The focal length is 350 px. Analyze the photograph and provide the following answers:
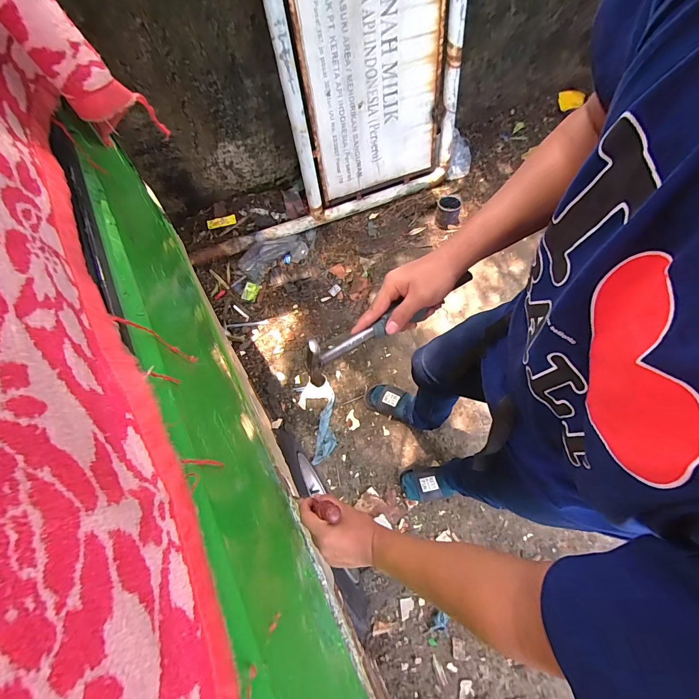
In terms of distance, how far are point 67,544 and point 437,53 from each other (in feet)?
5.33

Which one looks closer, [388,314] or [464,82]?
[388,314]

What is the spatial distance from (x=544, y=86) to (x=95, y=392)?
2.27 meters

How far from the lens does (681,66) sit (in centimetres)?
17.6

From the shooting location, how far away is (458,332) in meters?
0.70

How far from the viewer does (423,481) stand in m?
1.15

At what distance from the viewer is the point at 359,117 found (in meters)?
1.32

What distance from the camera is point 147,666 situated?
194mm

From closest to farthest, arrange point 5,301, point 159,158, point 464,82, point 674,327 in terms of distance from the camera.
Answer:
point 674,327 < point 5,301 < point 159,158 < point 464,82

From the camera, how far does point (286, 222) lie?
148.5 centimetres

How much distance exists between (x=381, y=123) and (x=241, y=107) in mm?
522

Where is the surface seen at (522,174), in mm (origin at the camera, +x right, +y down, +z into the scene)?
(197, -199, 399)

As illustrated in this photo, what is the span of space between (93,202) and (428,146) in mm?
1407

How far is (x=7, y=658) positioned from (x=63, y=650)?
2.3 cm

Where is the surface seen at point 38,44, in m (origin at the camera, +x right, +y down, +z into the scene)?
(-0.307, -0.300, 0.347)

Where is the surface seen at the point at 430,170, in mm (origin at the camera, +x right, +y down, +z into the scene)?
(357, -794, 1560)

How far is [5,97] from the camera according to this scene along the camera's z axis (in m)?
0.38

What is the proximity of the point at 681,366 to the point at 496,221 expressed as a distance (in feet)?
0.92

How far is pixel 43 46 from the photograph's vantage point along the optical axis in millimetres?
348

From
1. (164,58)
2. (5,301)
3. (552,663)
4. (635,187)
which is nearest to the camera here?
(635,187)

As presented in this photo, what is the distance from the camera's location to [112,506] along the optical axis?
0.730ft

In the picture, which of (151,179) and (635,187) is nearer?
(635,187)

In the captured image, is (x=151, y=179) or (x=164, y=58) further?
(x=151, y=179)
